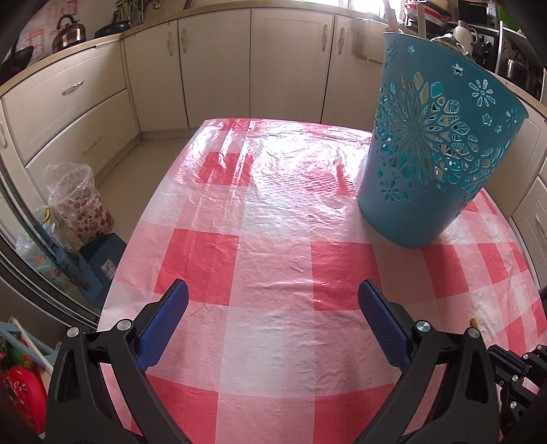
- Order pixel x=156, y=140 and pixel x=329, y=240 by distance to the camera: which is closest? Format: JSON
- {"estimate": "pixel x=329, y=240"}
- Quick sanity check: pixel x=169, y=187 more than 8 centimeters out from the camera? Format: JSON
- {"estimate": true}
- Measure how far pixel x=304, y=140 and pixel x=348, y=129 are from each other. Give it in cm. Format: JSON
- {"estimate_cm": 10.2}
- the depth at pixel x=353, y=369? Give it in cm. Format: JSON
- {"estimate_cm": 9.8}
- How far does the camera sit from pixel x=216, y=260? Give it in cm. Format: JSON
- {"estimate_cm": 14.5}
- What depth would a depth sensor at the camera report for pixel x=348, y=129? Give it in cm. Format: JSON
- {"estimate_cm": 30.5}
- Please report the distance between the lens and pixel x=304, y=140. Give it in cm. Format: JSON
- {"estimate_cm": 26.4}
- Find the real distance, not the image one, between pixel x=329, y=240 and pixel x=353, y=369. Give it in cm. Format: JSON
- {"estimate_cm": 9.9}
